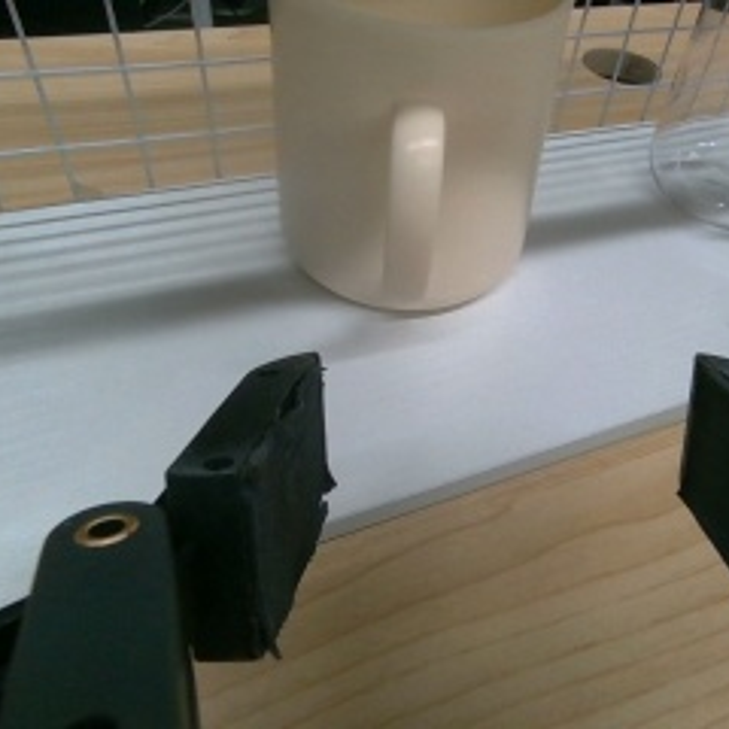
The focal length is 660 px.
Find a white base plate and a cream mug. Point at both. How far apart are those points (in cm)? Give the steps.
White base plate: at (92, 311), depth: about 20.2 cm
Cream mug: at (414, 80), depth: about 15.5 cm
Gap in the image plane: about 11.3 cm
Depth gap = 20.2 - 15.5 = 4.7 cm
Distance = sqrt(gap in the image plane^2 + depth gap^2) = sqrt(11.3^2 + 4.7^2) = 12.2 cm
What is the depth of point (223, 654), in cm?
7.2
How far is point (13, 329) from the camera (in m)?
0.19
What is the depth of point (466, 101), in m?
0.16
